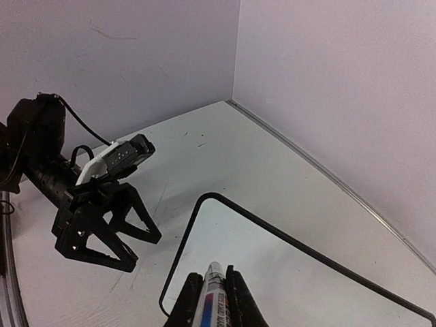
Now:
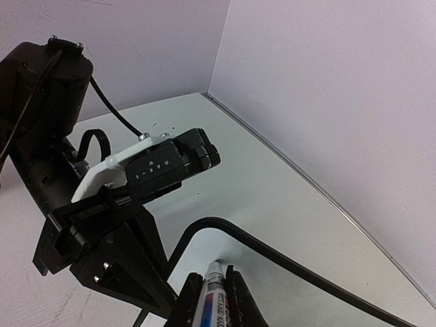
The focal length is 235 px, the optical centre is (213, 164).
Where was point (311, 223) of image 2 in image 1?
[323, 208]
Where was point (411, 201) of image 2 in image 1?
[415, 184]
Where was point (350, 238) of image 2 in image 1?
[360, 221]
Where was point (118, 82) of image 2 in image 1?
[150, 100]
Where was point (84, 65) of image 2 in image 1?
moved
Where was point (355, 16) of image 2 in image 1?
[344, 19]
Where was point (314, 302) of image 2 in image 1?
[282, 252]
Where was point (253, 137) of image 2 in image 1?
[271, 136]
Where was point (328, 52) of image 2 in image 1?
[325, 54]
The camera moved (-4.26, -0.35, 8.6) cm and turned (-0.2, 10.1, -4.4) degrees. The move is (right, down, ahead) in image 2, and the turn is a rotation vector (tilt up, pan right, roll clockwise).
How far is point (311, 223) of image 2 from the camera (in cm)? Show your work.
In image 1: (323, 208)
Lens distortion: too large to triangulate
Estimated depth: about 41.1 cm
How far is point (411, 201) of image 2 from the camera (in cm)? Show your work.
In image 1: (415, 184)
Lens distortion: too large to triangulate
Estimated depth: about 34.7 cm
